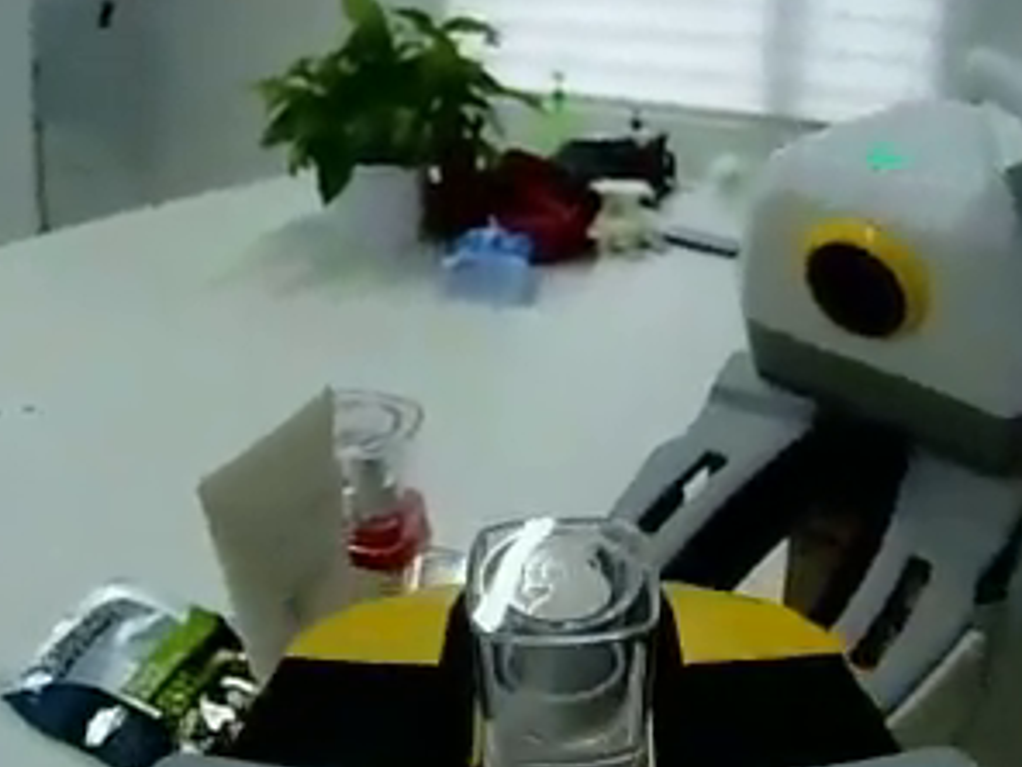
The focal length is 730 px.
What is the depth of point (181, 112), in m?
2.729
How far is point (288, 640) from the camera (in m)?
0.176
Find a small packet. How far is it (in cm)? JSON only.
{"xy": [132, 682], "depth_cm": 27.5}
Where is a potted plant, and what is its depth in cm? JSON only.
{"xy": [391, 112], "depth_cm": 91.1}
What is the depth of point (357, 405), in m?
0.247
